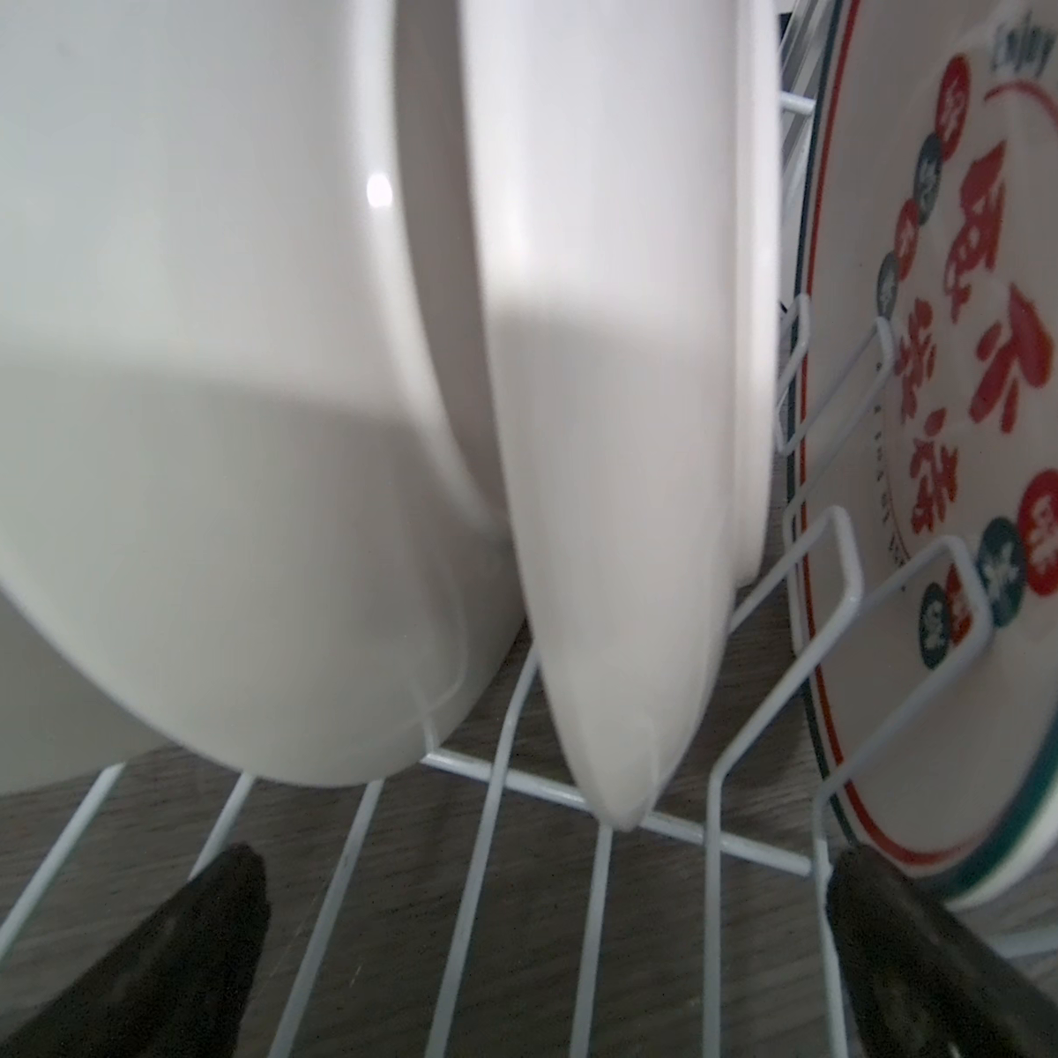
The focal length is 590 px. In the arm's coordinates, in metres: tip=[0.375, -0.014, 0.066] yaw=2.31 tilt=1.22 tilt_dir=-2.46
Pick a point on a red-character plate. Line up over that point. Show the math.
Red-character plate: pixel (1034, 170)
Where the gripper would land: (510, 947)
Gap right in the image ≈ 0.056 m
Gap up in the image ≈ 0.065 m
Image right, in the arm's axes = (cos(yaw), sin(yaw)) = (cos(2.31), sin(2.31)) = (-0.674, 0.739)
Image up, in the arm's axes = (-sin(yaw), cos(yaw)) = (-0.739, -0.674)
Move = gap right × image right + gap up × image up = 0.056 × (-0.674, 0.739) + 0.065 × (-0.739, -0.674) = (-0.086, -0.002) m
New position = tip + move = (0.375, -0.014) + (-0.086, -0.002) = (0.289, -0.016) m
Length of the move = √((-0.086)² + (-0.002)²) = 0.086 m
Already lined up (within 0.02 m)? 0.086 ≥ 0.02, so no
